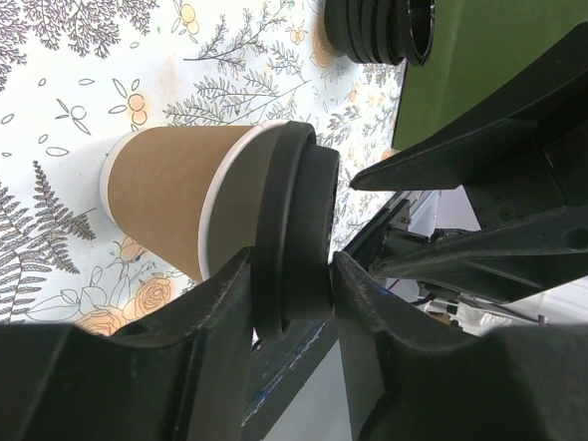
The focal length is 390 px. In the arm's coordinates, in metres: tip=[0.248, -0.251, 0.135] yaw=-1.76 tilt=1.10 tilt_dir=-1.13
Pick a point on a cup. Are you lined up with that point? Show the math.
Cup: at (182, 187)
Going straight down, the gripper lands at: (113, 206)
Offset right in the picture ≈ -0.013 m, ignoring height (the point only appears right of the landing spot because of the viewpoint)
Offset up in the picture ≈ 0.025 m
Picture right, in the arm's axes = (cos(yaw), sin(yaw)) = (cos(-1.76), sin(-1.76)) = (-0.188, -0.982)
Picture up, in the arm's axes = (-sin(yaw), cos(yaw)) = (0.982, -0.188)
Move = offset right × picture right + offset up × picture up = -0.013 × (-0.188, -0.982) + 0.025 × (0.982, -0.188) = (0.027, 0.008) m
New position = tip + move = (0.248, -0.251) + (0.027, 0.008) = (0.275, -0.243) m
Distance to move = √(0.027² + 0.008²) = 0.028 m
Lined up (within 0.02 m)? 0.028 ≥ 0.02, so no
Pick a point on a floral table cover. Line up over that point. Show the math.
Floral table cover: at (101, 53)
Going straight down, the gripper lands at: (113, 206)
Offset right in the picture ≈ 0.005 m, ignoring height (the point only appears left of the landing spot because of the viewpoint)
Offset up in the picture ≈ 0.076 m
Picture right, in the arm's axes = (cos(yaw), sin(yaw)) = (cos(-1.76), sin(-1.76)) = (-0.188, -0.982)
Picture up, in the arm's axes = (-sin(yaw), cos(yaw)) = (0.982, -0.188)
Move = offset right × picture right + offset up × picture up = 0.005 × (-0.188, -0.982) + 0.076 × (0.982, -0.188) = (0.074, -0.019) m
New position = tip + move = (0.248, -0.251) + (0.074, -0.019) = (0.322, -0.270) m
Distance to move = √(0.074² + (-0.019)²) = 0.076 m
Lined up before moving (within 0.02 m)? 0.076 ≥ 0.02, so no
